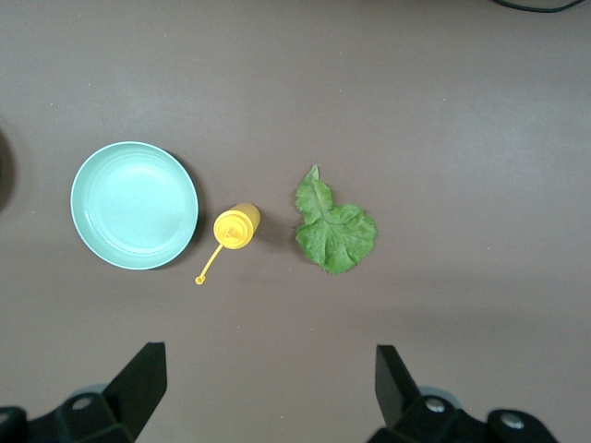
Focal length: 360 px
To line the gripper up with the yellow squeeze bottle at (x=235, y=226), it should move 6.1 cm to the left and 2.6 cm up.
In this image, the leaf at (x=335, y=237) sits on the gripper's right.
